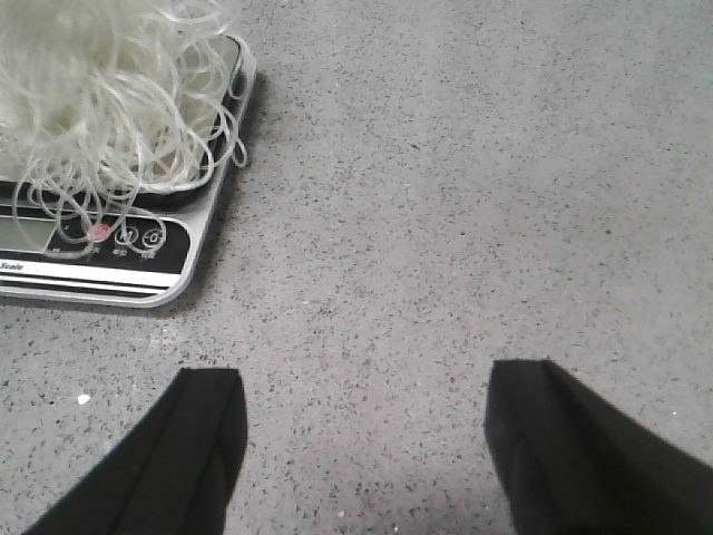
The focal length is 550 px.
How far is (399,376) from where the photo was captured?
0.268 m

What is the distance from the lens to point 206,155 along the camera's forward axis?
0.306 meters

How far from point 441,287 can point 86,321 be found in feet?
0.610

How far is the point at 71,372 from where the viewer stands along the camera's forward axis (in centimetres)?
26.6

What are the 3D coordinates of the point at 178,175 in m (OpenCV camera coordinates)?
(-0.093, -0.042, 0.294)

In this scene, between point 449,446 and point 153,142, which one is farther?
point 153,142

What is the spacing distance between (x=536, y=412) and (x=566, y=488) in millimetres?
17

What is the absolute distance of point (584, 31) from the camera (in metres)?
0.441

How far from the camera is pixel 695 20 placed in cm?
45.3

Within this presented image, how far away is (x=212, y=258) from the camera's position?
1.005ft

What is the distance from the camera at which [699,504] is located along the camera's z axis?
65 mm

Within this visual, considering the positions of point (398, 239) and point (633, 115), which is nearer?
point (398, 239)

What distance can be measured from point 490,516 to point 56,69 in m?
0.300

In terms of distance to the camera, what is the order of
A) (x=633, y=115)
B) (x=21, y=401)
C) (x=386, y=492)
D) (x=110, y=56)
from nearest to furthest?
(x=386, y=492) → (x=21, y=401) → (x=110, y=56) → (x=633, y=115)

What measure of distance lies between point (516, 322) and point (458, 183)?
0.100 m

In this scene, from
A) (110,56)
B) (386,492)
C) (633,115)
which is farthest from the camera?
(633,115)

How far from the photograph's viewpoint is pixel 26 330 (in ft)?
0.916

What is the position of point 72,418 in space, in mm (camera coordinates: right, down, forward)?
(-128, 75, 253)

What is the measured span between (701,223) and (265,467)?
28.2 centimetres

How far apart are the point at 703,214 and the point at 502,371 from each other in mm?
296

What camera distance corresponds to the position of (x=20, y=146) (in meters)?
0.302

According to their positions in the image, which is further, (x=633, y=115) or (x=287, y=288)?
(x=633, y=115)

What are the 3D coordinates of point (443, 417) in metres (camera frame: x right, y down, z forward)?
(0.042, 0.076, 0.256)
